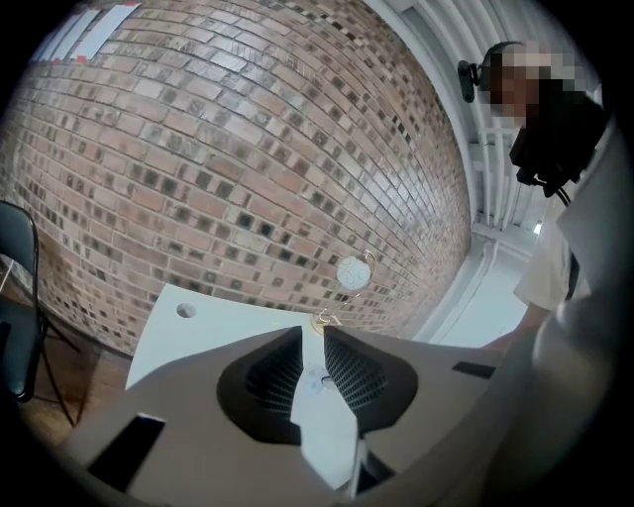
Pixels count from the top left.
point (379,210) camera depth: 68 cm
foreground pick, the card stand at (319,323) vs point (208,220): point (208,220)
point (295,257) depth (from camera): 59 cm
range the card stand at (319,323) to point (276,217): 49 cm
point (276,217) depth value: 50 cm
point (283,164)/point (401,172) farther from lens: point (401,172)
sensor-to-point (377,321) distance: 120 cm
3D dist point (379,210) to point (283,164): 49 cm
